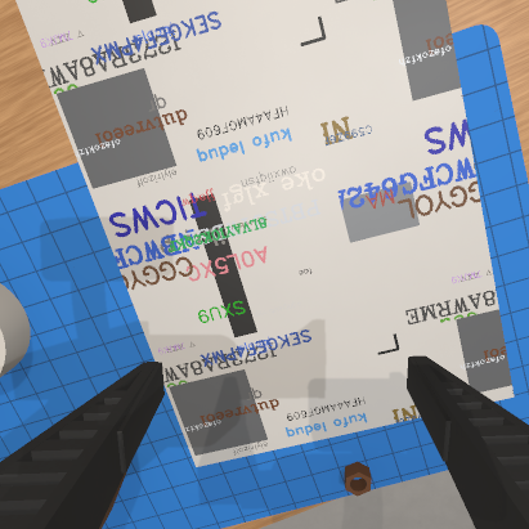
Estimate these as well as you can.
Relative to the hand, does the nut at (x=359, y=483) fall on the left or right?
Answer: right
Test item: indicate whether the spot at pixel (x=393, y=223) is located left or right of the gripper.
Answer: right
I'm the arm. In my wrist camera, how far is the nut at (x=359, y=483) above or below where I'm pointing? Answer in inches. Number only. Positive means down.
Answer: 5.3
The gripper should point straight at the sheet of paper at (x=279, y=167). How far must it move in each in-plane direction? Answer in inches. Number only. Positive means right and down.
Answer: -0.1, -2.8
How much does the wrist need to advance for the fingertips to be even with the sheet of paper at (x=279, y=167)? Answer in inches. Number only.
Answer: 3.3
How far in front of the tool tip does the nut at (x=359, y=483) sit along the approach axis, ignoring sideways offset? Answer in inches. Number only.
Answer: 3.2
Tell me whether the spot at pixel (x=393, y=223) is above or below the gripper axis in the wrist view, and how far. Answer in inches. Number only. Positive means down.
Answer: -1.5
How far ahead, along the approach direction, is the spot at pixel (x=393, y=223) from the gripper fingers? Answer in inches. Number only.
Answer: 3.2
